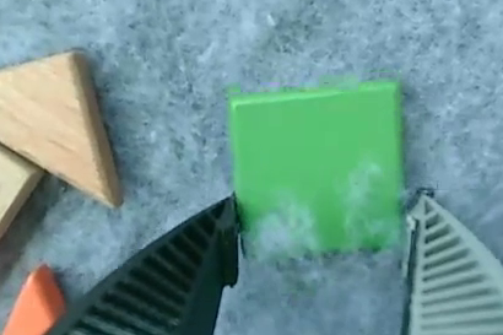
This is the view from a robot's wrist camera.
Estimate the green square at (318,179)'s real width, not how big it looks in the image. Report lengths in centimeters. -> Around 3.6 centimeters across.
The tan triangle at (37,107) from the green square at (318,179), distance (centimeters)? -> Around 6.0 centimeters, point to point.
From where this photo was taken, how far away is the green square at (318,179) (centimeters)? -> Close to 12.0 centimeters.
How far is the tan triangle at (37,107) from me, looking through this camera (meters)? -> I'd estimate 0.111 meters.
